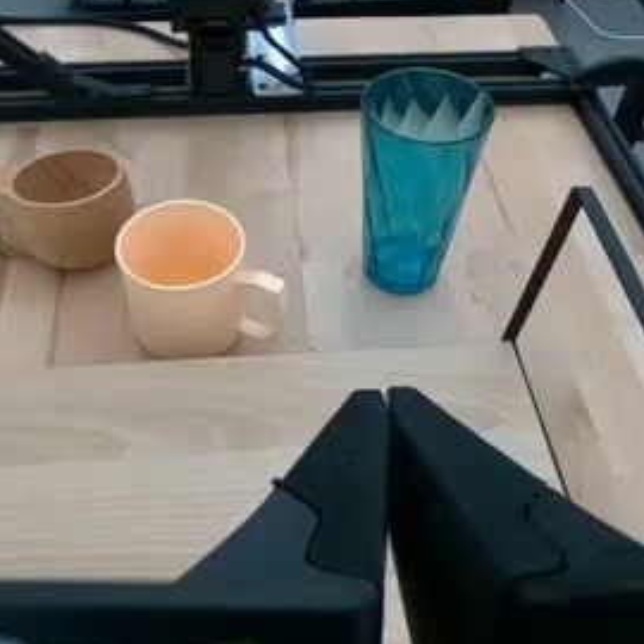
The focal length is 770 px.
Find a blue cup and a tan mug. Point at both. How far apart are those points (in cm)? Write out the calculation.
Blue cup: at (428, 113), depth ≈ 55.3 cm
Tan mug: at (46, 208), depth ≈ 56.1 cm
Difference in the image plane ≈ 28.4 cm
Depth difference = 56.1 - 55.3 = 0.8 cm
Total distance = sqrt(difference in the image plane^2 + depth difference^2) = sqrt(28.4^2 + 0.8^2) = 28.4 cm
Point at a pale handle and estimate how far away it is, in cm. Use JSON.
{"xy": [258, 330], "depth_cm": 54.7}
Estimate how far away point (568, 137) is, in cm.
75.7
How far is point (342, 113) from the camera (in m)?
0.776
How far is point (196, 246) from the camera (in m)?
0.542
